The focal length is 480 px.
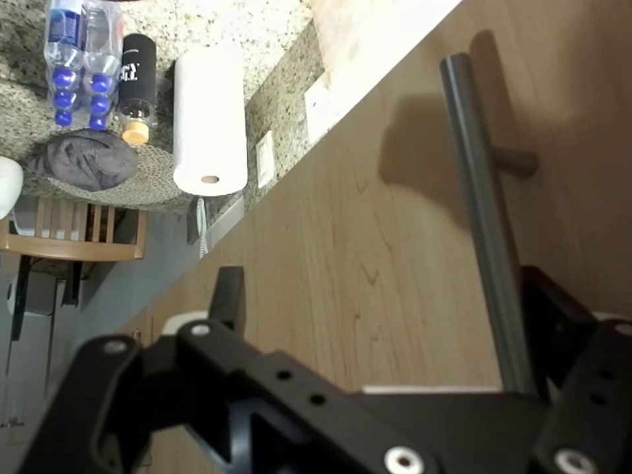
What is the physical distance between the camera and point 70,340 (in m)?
3.86

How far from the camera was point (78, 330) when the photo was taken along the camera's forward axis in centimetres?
378.3

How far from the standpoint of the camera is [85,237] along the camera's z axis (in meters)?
1.72

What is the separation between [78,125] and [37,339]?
3437mm

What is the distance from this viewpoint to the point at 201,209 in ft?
4.84

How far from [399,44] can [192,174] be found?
0.50 meters

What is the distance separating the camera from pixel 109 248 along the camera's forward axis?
171.5cm

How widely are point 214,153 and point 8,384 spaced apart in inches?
143.77

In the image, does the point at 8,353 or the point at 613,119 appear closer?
the point at 613,119

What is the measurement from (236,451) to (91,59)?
91.9cm

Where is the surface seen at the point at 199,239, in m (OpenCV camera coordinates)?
(-0.369, 0.007, 1.511)

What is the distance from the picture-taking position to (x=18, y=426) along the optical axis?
3.52m

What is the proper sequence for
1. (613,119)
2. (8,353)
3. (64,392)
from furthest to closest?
(8,353), (613,119), (64,392)

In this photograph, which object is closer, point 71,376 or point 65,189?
point 71,376

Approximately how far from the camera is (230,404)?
95mm

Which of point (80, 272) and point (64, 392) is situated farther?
point (80, 272)

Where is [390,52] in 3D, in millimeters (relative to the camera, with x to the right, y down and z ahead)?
(107, -266, 706)

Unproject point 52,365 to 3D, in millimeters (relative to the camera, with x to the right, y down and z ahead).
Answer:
(-2114, 1030, 3762)

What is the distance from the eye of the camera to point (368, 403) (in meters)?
0.09

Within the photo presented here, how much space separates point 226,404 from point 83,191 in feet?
4.82

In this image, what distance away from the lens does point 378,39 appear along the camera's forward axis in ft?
2.37

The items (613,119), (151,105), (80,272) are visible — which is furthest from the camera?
(80,272)

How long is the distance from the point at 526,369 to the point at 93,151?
1.13m
